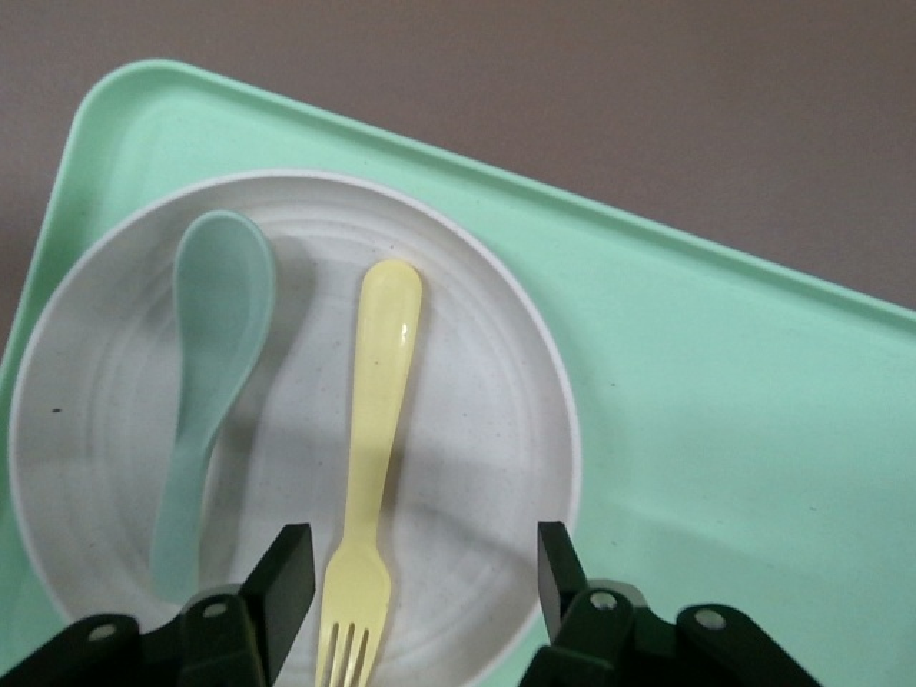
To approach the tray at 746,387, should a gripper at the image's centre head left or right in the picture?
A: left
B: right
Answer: B
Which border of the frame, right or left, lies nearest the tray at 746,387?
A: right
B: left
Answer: A
